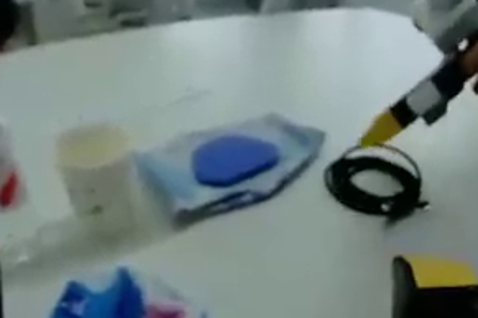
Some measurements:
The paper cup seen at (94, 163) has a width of 6 centimetres.
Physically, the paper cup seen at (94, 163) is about 10 centimetres in length.
